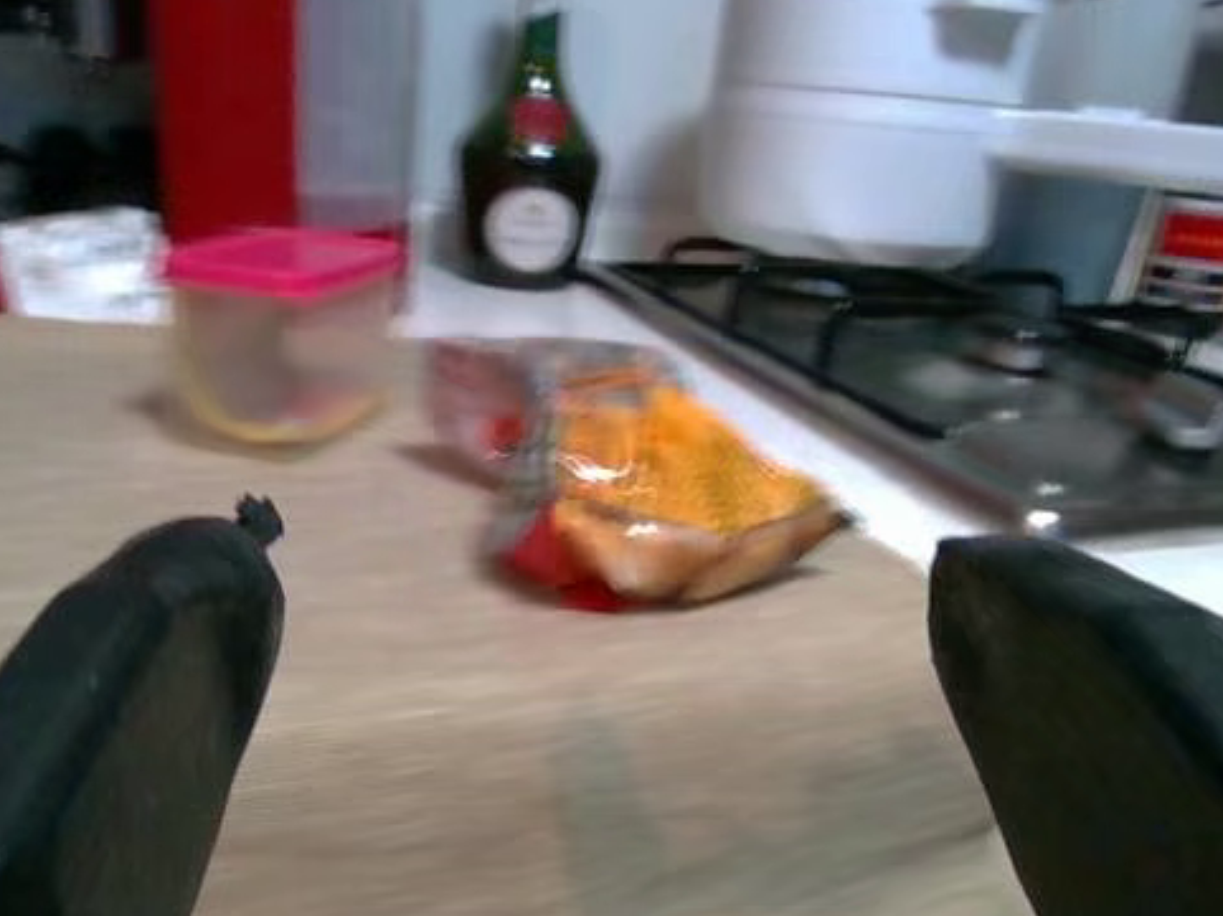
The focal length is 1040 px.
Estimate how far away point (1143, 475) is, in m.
0.37
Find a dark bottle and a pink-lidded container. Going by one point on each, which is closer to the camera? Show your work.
Dark bottle: at (529, 166), depth ≈ 64.9 cm
Pink-lidded container: at (280, 308), depth ≈ 33.1 cm
Comparison: 33.1 < 64.9
Answer: pink-lidded container
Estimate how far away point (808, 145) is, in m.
0.58
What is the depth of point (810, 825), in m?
0.26
